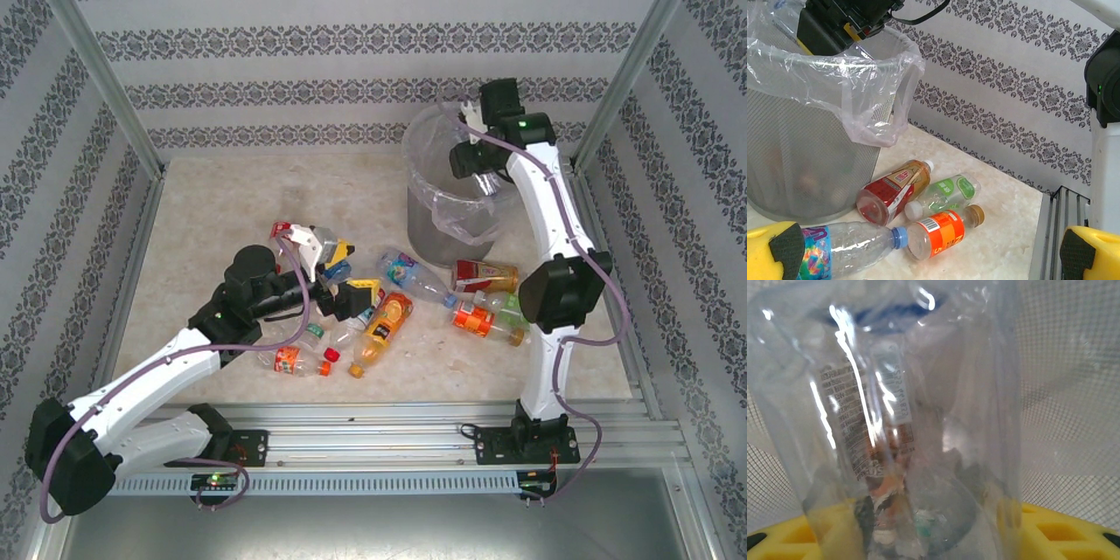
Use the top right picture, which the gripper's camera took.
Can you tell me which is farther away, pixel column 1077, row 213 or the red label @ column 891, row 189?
Pixel column 1077, row 213.
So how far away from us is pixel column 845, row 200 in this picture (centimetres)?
41.5cm.
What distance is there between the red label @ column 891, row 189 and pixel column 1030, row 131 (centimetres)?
42.9cm.
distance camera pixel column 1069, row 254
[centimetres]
9.0cm.
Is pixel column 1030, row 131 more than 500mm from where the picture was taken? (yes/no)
Yes.
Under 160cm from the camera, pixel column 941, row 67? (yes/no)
Yes.
